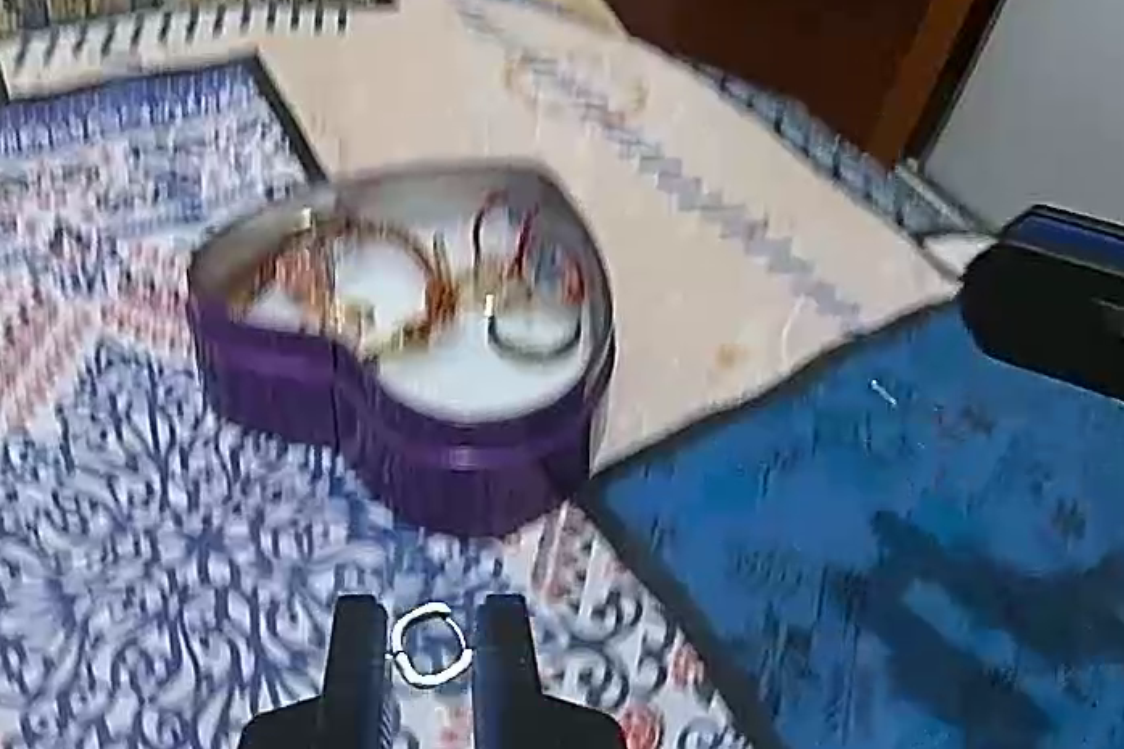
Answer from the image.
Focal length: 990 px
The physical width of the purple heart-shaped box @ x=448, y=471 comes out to 91 millimeters.
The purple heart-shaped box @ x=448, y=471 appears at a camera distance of 197 millimeters.
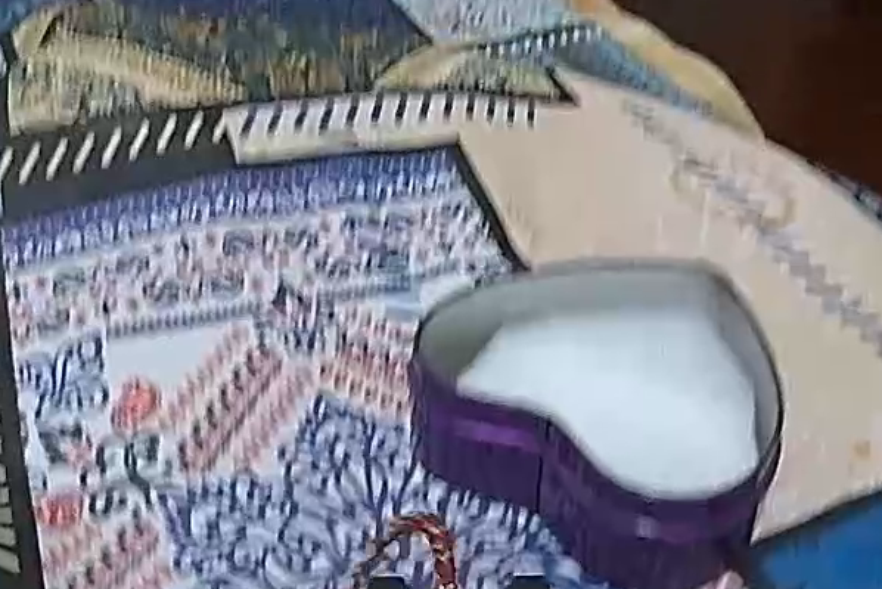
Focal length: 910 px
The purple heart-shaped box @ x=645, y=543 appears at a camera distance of 205 millimeters.
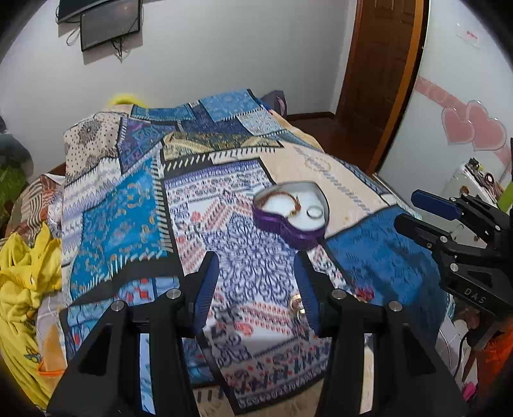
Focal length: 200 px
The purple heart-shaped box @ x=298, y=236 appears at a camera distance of 215 millimeters.
